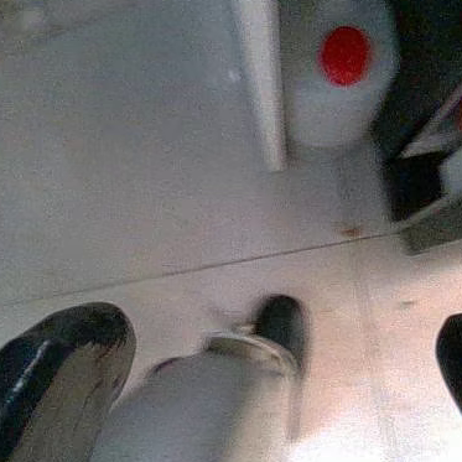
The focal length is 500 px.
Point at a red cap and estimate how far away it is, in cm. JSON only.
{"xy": [341, 56], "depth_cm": 40.1}
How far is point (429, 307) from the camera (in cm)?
60.1
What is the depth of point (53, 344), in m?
0.073
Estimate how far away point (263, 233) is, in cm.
62.7
